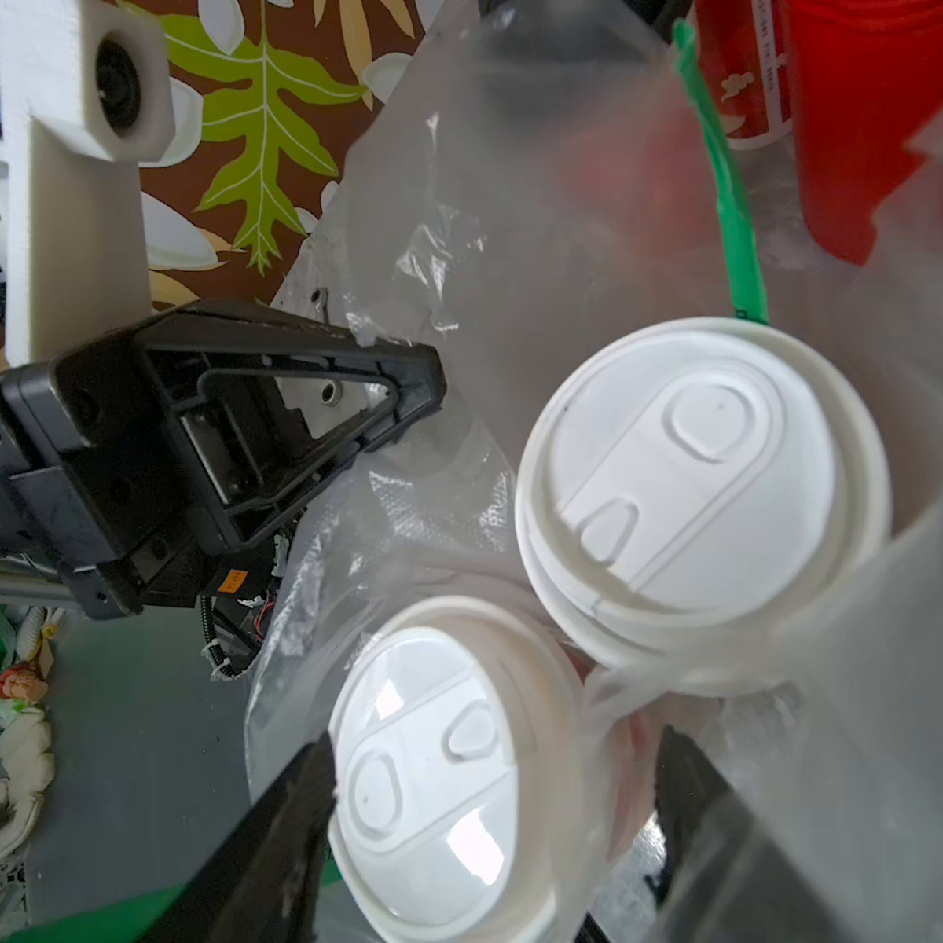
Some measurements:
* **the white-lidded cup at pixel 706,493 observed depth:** 11.9cm
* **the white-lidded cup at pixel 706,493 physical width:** 7.5cm
